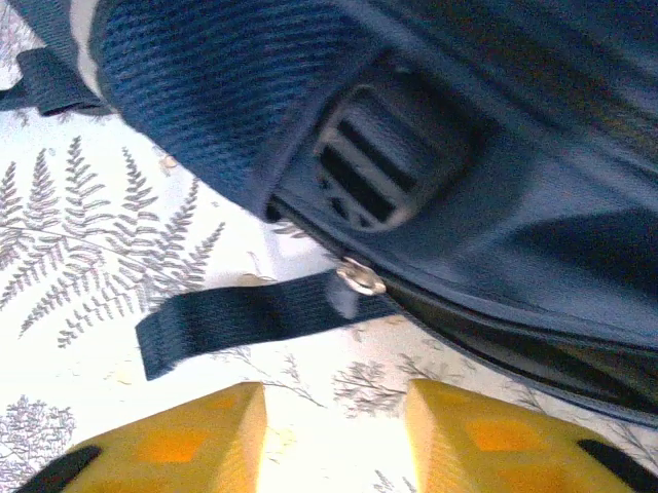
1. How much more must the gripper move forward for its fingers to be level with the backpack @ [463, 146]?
2.2 cm.
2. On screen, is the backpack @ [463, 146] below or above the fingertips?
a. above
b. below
a
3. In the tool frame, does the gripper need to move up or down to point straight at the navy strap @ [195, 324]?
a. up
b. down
b
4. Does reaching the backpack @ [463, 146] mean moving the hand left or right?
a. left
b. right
b
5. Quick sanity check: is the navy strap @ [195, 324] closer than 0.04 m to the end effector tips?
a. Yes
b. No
b
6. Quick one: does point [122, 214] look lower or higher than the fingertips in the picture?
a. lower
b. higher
b
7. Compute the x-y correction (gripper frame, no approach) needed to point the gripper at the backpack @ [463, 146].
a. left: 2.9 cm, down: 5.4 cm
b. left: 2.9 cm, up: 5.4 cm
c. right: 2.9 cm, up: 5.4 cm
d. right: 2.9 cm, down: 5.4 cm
c
